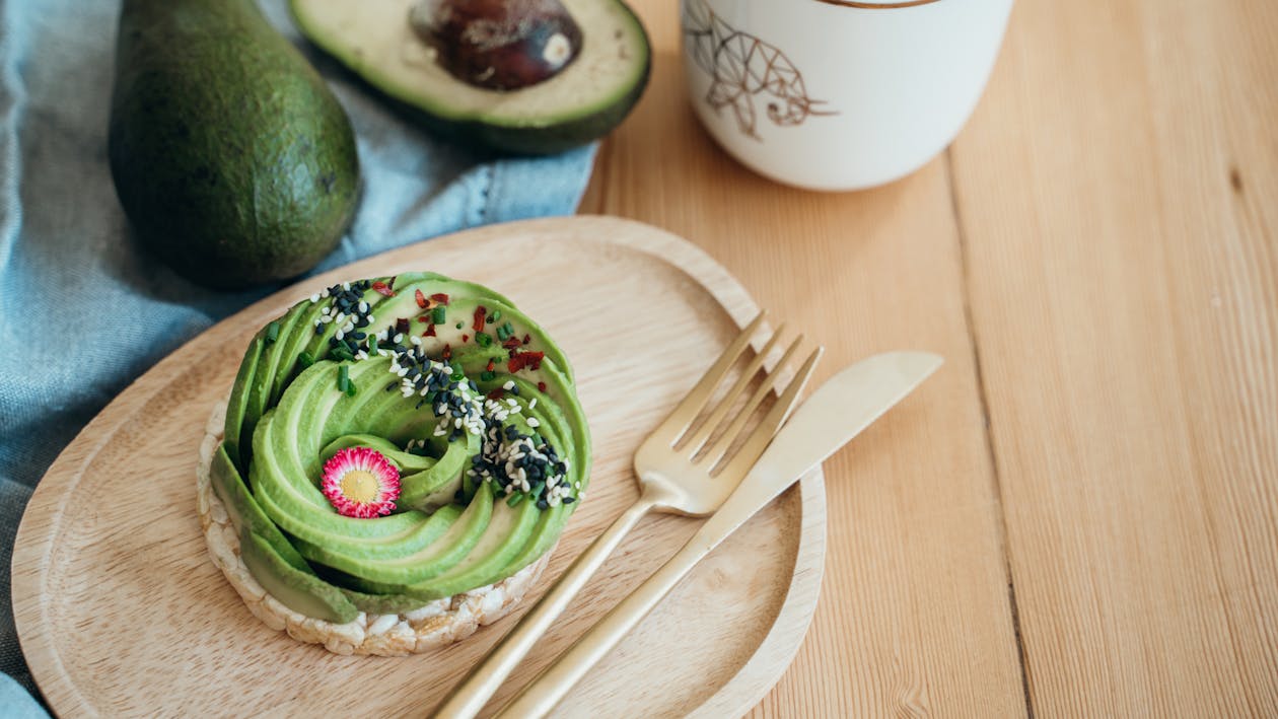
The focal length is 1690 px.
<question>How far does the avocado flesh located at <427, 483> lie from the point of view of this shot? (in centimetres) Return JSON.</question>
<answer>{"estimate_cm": 38.2}</answer>
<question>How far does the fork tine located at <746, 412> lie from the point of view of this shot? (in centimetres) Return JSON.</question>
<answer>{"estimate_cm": 42.3}</answer>
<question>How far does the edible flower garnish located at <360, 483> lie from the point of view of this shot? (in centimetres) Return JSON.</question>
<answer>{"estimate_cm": 38.0}</answer>
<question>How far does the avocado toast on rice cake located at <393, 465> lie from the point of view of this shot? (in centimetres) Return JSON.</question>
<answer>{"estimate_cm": 38.5}</answer>
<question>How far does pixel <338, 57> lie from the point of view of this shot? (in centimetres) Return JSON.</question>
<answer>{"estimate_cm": 48.2}</answer>
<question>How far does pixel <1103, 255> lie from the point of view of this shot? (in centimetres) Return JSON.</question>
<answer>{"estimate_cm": 47.7}</answer>
